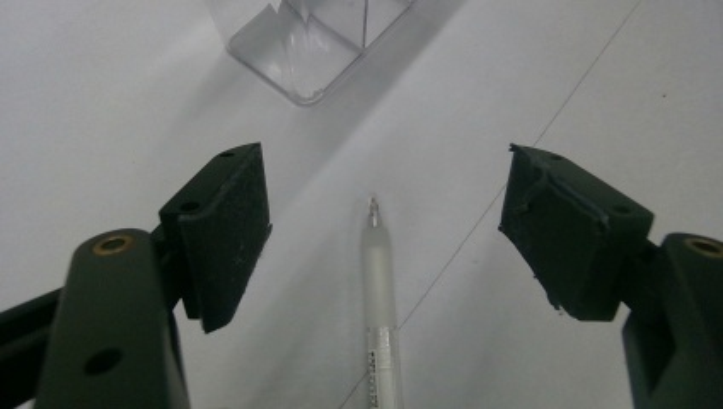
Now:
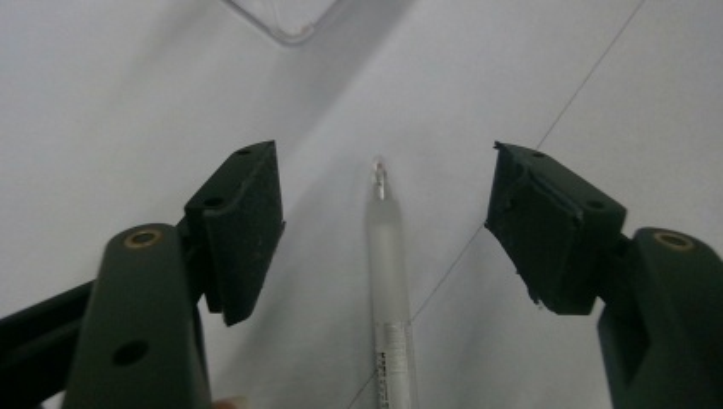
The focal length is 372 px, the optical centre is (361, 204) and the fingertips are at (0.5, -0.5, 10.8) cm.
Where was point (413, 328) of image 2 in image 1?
[399, 332]
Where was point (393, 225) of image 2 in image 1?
[384, 248]
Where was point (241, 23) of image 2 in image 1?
[266, 89]
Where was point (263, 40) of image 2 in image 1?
[282, 101]
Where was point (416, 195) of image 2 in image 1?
[403, 225]
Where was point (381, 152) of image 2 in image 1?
[374, 190]
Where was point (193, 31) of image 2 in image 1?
[227, 95]
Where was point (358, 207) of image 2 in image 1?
[355, 233]
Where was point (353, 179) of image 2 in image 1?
[350, 212]
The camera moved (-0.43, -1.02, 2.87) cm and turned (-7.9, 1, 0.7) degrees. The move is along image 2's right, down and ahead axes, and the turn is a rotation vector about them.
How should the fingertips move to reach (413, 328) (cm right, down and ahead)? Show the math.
In image 1: (399, 332)
Lens distortion: small
Without the rotation = (399, 332) rotated by (7.9, -1, -0.7) degrees = (392, 276)
Parallax in y = 276 - 328 = -52 px
Pixels from centre = 276 - 204 = 72 px
Depth = (focal length × move down - pixels from centre × move ahead) / parallax = (372 × (-1.02) - 72 × 2.87) / (-52) = (-379.44 - 206.64) / (-52) = -586.08 / (-52) = 11.3 cm
Right of the camera = (x - centre x) × depth / focal length = (413 - 361) × 11.3 / 372 = 1.6 cm
Down from the camera = (y - centre y) × depth / focal length = (328 - 204) × 11.3 / 372 = 3.8 cm
From the fingertips = (right, down, depth) - fingertips = (1.6, 3.8, 11.3) - (0.5, -0.5, 10.8) = (1.1, 4.3, 0.5) cm
Would closing now pinch that exact spot? no
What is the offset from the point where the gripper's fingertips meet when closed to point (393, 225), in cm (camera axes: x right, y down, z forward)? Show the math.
In image 1: (384, 248)
Lens distortion: small
Without the rotation = (384, 248) rotated by (7.9, -1, -0.7) degrees = (378, 196)
Parallax in y = 196 - 225 = -29 px
Pixels from centre = 196 - 204 = -8 px
Depth = (focal length × move down - pixels from centre × move ahead) / parallax = (372 × (-1.02) - (-8) × 2.87) / (-29) = (-379.44 - (-22.96)) / (-29) = -356.48 / (-29) = 12.3 cm
Right of the camera = (x - centre x) × depth / focal length = (393 - 361) × 12.3 / 372 = 1.1 cm
Down from the camera = (y - centre y) × depth / focal length = (225 - 204) × 12.3 / 372 = 0.7 cm
From the fingertips = (right, down, depth) - fingertips = (1.1, 0.7, 12.3) - (0.5, -0.5, 10.8) = (0.6, 1.2, 1.5) cm
Would closing now pinch that exact spot? maybe
